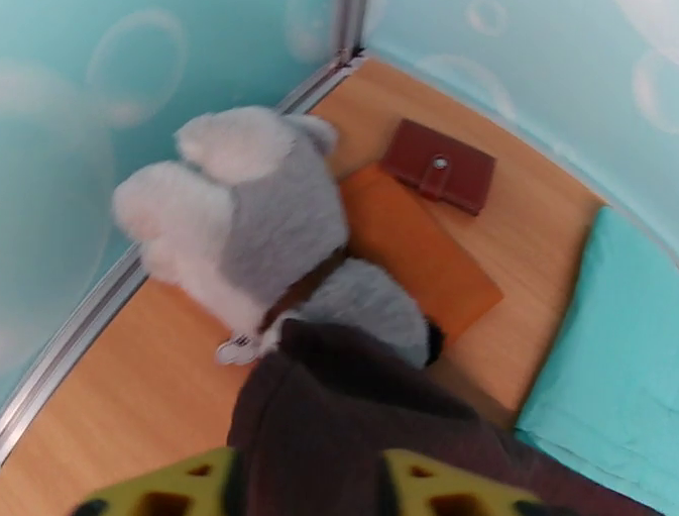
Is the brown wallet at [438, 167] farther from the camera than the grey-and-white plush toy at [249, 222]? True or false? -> true
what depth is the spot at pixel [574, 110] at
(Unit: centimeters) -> 42
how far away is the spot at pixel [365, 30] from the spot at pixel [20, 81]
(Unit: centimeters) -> 44
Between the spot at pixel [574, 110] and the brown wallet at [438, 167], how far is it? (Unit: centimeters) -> 21
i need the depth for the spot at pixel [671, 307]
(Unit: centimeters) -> 33
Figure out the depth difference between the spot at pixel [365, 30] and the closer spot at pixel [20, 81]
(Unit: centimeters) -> 32
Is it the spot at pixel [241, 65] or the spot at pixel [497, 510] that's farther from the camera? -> spot at pixel [241, 65]
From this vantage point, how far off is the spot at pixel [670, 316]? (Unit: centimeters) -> 33
